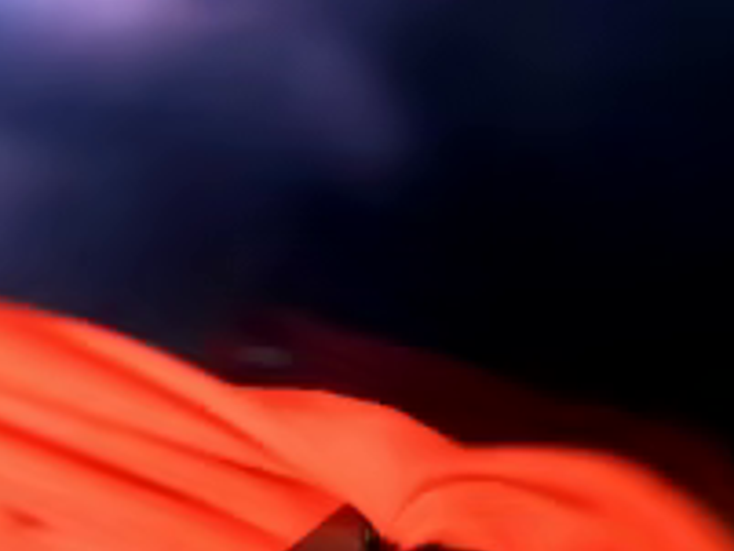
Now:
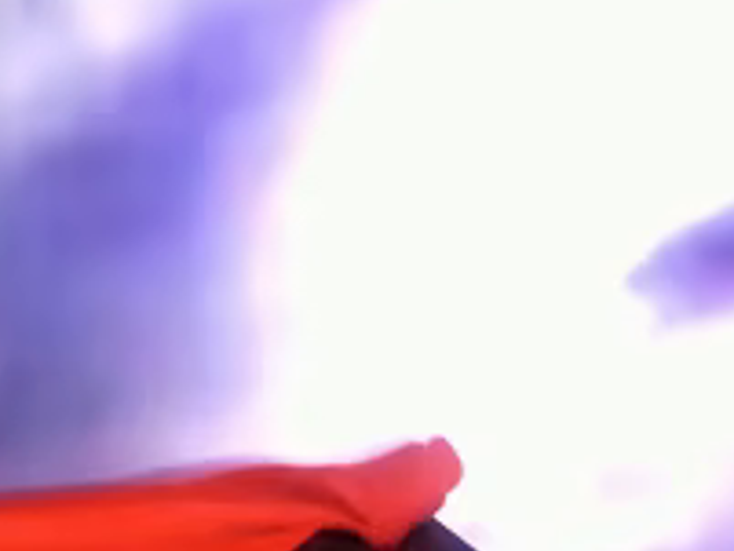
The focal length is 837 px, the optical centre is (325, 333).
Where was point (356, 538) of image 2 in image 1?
on the gripper
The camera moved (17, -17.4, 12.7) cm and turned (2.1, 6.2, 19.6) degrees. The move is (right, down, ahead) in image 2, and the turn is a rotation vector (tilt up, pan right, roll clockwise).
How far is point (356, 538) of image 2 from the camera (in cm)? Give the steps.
In image 1: it moves with the camera, so can't triangulate
Estimated depth ≈ 13.9 cm
